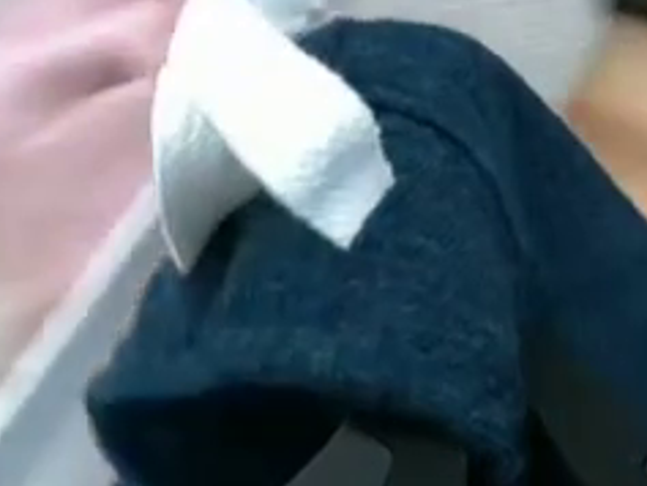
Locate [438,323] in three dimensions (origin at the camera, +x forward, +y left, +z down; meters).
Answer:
(0.085, -0.011, 0.008)

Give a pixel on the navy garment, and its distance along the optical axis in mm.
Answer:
(459, 375), 80 mm

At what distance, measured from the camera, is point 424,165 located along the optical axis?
99mm

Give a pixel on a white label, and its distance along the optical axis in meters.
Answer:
(257, 102), 0.104 meters

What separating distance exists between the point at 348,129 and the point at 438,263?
19mm

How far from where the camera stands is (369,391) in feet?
0.262

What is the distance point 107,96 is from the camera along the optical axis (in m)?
0.398

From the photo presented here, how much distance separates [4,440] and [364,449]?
0.530 feet

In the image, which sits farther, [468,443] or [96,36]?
[96,36]

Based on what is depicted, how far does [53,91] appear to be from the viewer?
0.410 meters

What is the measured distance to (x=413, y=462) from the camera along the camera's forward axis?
69 millimetres

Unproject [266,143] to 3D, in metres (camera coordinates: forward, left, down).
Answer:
(0.101, 0.006, -0.011)

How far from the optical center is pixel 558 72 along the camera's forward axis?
41.2 cm

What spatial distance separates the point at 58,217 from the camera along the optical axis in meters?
0.399

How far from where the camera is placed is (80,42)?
0.411 meters

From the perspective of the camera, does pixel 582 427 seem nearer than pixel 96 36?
Yes

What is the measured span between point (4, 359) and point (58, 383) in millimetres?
183
